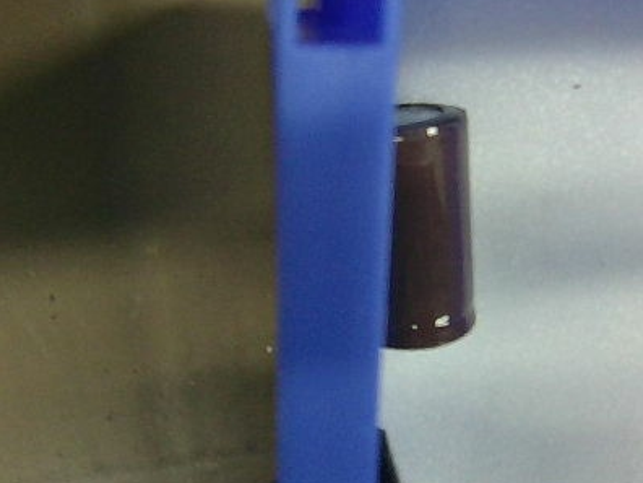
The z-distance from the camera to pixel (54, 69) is 226 mm.
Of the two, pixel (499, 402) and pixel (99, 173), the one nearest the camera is pixel (99, 173).
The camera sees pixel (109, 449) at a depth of 267 mm.
